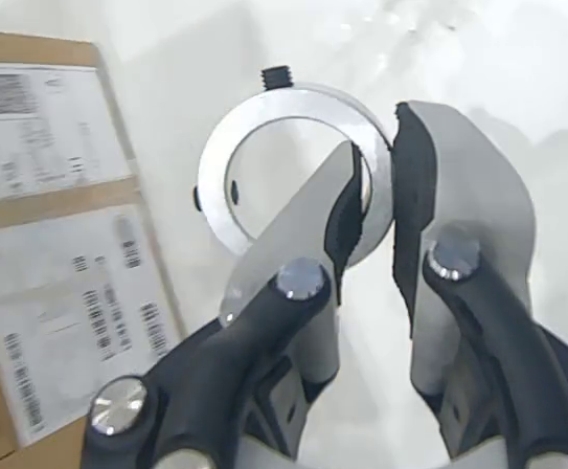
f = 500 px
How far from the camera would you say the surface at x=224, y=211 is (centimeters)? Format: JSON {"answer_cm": 12.4}
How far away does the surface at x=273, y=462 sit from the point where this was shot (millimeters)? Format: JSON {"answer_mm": 69}
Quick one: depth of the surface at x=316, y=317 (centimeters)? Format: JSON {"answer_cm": 8.5}
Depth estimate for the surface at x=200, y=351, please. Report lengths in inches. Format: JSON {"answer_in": 3.4}
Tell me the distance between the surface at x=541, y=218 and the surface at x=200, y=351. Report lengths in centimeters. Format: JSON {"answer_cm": 16.5}
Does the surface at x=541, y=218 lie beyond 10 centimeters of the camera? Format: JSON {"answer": true}
